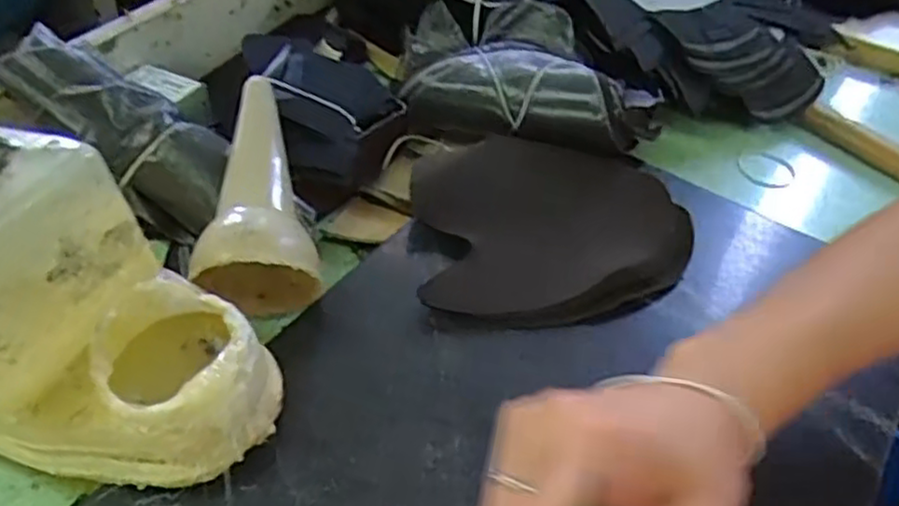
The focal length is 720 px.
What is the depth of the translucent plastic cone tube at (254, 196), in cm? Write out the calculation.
Opposite edges: (246, 80), (308, 306)
Physical size ≈ 14.0 cm
Size in pixels = √((308 − 246)² + (306 − 80)²) = 234 px
Depth = focal length × physical size ÷ size in pixels = 720 × 14.0 ÷ 234 = 43.1 cm
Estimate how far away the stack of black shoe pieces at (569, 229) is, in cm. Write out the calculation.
Opposite edges: (414, 215), (689, 215)
Physical size ≈ 17.2 cm
Size in pixels = 689 − 414 = 275 px
Depth = focal length × physical size ÷ size in pixels = 720 × 17.2 ÷ 275 = 45.0 cm
